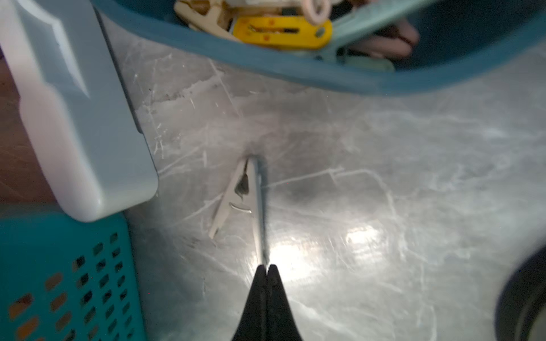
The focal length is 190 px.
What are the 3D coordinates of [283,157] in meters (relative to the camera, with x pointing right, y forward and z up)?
(0.011, 0.128, 0.006)

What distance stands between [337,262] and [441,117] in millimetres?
104

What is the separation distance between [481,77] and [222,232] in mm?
180

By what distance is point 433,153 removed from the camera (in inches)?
4.42

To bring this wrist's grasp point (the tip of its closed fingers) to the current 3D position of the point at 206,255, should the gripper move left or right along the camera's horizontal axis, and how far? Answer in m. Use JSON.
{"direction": "left", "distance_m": 0.048}

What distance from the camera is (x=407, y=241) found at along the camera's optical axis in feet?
0.398

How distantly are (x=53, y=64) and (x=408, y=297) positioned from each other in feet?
0.830

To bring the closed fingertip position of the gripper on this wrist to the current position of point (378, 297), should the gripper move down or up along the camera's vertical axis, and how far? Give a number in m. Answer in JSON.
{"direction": "down", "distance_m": 0.032}

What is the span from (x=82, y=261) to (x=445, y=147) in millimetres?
223

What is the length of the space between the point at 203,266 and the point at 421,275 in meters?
0.152

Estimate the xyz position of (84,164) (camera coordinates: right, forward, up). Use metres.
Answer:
(-0.100, 0.105, 0.001)

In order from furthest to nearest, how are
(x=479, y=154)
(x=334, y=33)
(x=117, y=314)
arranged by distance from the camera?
(x=117, y=314) → (x=479, y=154) → (x=334, y=33)

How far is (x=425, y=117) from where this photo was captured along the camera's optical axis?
0.111 metres

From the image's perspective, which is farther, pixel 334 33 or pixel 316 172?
pixel 316 172

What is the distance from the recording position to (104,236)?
13.0 cm

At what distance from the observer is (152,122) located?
0.141 metres

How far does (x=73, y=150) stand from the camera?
0.104 meters

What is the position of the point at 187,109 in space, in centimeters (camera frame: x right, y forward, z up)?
(-5.6, 13.5, 3.7)

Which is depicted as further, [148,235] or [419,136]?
[148,235]

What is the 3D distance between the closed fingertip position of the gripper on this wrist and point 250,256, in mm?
50

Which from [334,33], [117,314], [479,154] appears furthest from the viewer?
[117,314]

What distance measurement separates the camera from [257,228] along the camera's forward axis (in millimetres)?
135

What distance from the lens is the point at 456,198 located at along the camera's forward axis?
0.372 feet

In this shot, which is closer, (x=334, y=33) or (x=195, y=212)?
(x=334, y=33)

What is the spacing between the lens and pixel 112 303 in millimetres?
133

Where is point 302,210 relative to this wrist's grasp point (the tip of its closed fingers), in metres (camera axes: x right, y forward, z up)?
(0.023, 0.035, 0.022)

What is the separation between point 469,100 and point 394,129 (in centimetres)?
3.9
